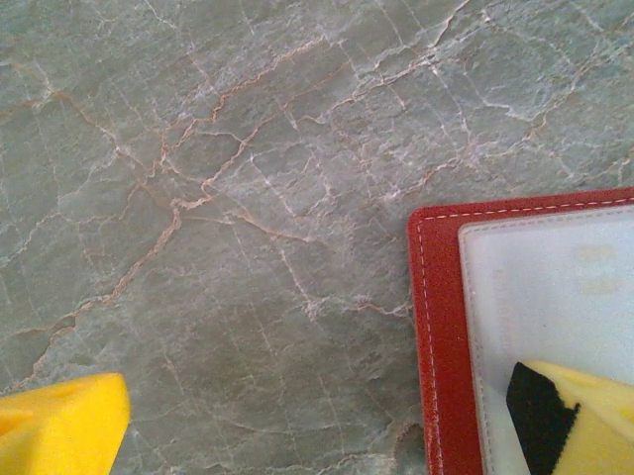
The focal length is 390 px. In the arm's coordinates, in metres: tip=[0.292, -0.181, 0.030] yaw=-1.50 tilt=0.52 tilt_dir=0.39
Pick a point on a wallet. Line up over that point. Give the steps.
Wallet: at (493, 264)
Spot straight below the gripper: (330, 360)
Gap right in the picture ≈ 0.044 m
Gap up in the picture ≈ 0.028 m
Picture right, in the arm's axes = (cos(yaw), sin(yaw)) = (cos(-1.50), sin(-1.50)) = (0.071, -0.997)
Picture up, in the arm's axes = (-sin(yaw), cos(yaw)) = (0.997, 0.071)
Move = gap right × picture right + gap up × picture up = 0.044 × (0.071, -0.997) + 0.028 × (0.997, 0.071) = (0.031, -0.042) m
New position = tip + move = (0.292, -0.181) + (0.031, -0.042) = (0.323, -0.223) m
Length of the move = √(0.031² + (-0.042)²) = 0.052 m
Lined up already (within 0.02 m)? 0.052 ≥ 0.02, so no
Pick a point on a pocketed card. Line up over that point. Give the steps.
Pocketed card: at (549, 277)
Spot straight below the gripper: (330, 360)
Gap right in the picture ≈ 0.056 m
Gap up in the picture ≈ 0.025 m
Picture right, in the arm's axes = (cos(yaw), sin(yaw)) = (cos(-1.50), sin(-1.50)) = (0.071, -0.997)
Picture up, in the arm's axes = (-sin(yaw), cos(yaw)) = (0.997, 0.071)
Move = gap right × picture right + gap up × picture up = 0.056 × (0.071, -0.997) + 0.025 × (0.997, 0.071) = (0.029, -0.054) m
New position = tip + move = (0.292, -0.181) + (0.029, -0.054) = (0.321, -0.235) m
Length of the move = √(0.029² + (-0.054)²) = 0.061 m
Lined up already (within 0.02 m)? 0.061 ≥ 0.02, so no
